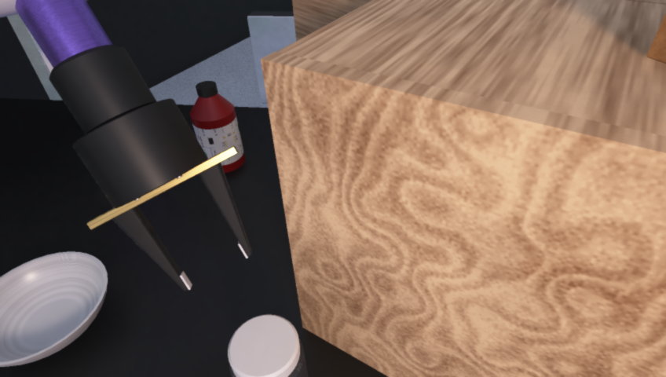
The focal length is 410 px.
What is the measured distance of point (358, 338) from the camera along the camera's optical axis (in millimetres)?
392

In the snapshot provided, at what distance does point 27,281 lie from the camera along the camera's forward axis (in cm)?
48.4

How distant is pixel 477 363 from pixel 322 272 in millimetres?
141

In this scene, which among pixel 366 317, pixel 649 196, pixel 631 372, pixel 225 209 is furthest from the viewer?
pixel 366 317

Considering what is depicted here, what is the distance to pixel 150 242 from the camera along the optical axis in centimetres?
32.2

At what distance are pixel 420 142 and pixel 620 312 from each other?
5.41 inches

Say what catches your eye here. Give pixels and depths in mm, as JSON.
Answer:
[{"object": "bottle", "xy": [217, 125], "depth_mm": 620}, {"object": "bowl", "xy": [48, 305], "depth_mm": 480}]

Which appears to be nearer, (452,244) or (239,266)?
(452,244)

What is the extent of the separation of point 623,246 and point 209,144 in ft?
1.841

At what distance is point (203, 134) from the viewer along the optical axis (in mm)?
630

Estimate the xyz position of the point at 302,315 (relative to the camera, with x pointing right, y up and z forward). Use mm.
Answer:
(-32, -133, 431)

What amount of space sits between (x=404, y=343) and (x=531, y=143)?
0.224 metres

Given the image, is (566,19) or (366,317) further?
(366,317)

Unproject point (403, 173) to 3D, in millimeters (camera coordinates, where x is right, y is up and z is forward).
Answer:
(42, 9, 246)

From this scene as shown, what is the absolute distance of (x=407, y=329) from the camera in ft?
1.107

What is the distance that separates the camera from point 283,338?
32.8cm

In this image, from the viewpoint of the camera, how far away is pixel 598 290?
0.217 meters

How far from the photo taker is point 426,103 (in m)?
0.211
